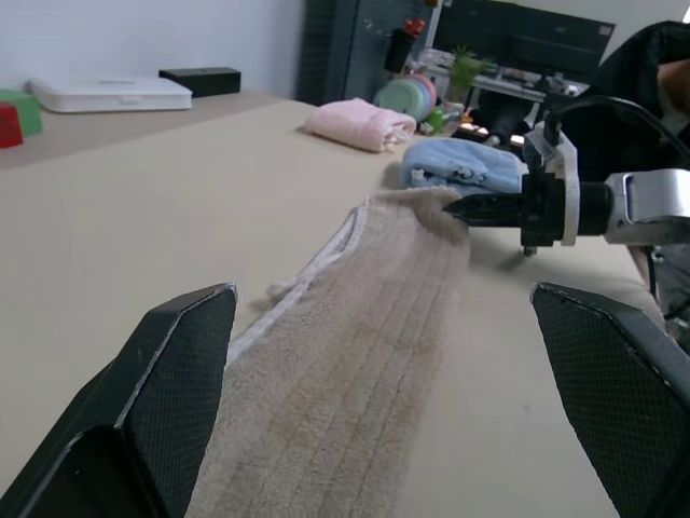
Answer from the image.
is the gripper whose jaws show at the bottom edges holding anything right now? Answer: no, its jaws are open with nothing gripped between them.
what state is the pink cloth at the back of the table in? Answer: folded up
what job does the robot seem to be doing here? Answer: folding towels
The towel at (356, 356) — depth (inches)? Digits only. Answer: 9.8
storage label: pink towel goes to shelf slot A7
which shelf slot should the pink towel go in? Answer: slot A7
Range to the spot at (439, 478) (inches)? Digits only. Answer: 7.5
